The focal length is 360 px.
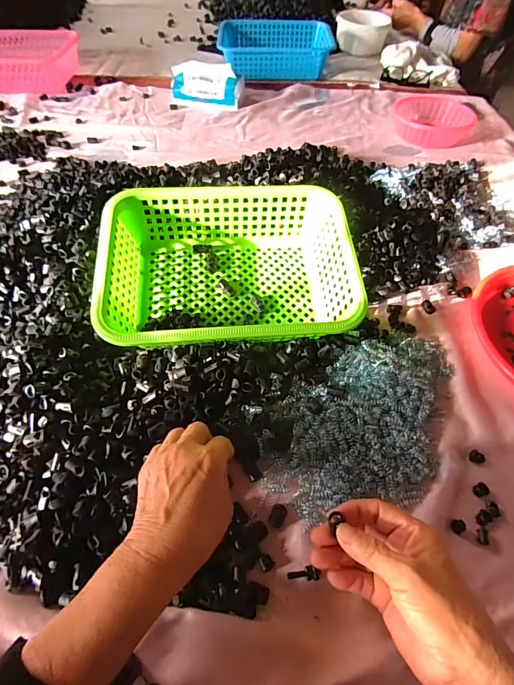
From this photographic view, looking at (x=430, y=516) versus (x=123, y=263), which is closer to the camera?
(x=430, y=516)

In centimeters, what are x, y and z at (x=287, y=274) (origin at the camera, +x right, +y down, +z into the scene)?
(4.4, -9.6, 51.4)

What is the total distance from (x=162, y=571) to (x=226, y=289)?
33.2 centimetres

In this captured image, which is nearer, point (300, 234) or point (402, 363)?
point (402, 363)

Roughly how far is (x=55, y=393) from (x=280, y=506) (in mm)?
260

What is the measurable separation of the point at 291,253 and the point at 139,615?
1.464 ft

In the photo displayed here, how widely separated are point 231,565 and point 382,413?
21.5 cm

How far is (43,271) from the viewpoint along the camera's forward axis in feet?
1.553

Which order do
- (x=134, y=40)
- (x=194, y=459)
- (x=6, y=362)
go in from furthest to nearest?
(x=134, y=40), (x=6, y=362), (x=194, y=459)

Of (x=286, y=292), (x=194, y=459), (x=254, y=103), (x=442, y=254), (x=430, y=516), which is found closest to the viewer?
(x=194, y=459)

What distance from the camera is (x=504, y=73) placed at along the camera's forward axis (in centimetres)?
121.0

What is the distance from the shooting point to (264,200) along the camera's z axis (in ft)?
1.605

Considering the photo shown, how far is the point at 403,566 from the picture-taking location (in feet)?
0.827

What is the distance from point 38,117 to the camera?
83.0 cm

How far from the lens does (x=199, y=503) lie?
277mm

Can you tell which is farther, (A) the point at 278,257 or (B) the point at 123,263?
(A) the point at 278,257

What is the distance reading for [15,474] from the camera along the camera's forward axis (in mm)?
342

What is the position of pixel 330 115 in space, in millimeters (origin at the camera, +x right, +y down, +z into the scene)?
(177, -546, 875)

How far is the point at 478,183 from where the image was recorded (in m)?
0.683

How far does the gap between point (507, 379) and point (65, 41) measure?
1.210 meters

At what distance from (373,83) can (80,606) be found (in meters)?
1.236

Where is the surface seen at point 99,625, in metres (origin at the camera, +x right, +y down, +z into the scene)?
(-0.096, 0.172, 0.220)

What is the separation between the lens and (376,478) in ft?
1.212
